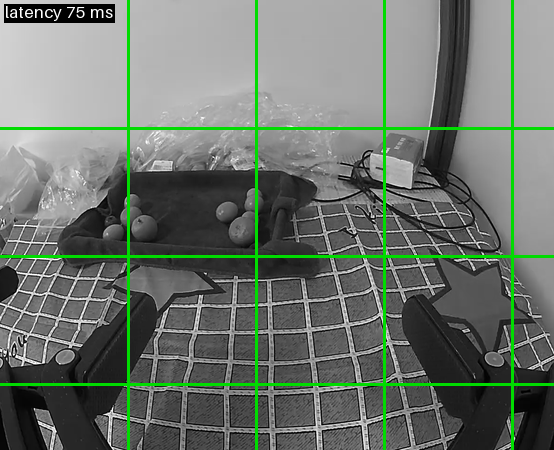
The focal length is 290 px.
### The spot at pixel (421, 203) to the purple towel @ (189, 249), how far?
They're about 39.6 centimetres apart.

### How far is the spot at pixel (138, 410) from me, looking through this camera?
It's roughly 22.4 centimetres from the lens.

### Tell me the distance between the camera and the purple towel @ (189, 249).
The depth is 36.1 centimetres.

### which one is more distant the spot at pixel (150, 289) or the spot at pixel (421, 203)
I think the spot at pixel (421, 203).

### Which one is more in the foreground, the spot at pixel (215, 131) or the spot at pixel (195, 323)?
the spot at pixel (195, 323)

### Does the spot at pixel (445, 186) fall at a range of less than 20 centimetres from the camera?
no

